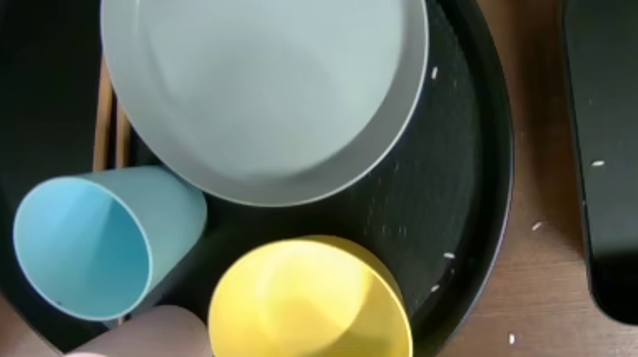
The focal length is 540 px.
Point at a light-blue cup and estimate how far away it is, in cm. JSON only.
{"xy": [109, 226], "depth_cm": 32.9}
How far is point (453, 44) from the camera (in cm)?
29.7
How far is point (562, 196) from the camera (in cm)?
31.0
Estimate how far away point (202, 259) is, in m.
0.358
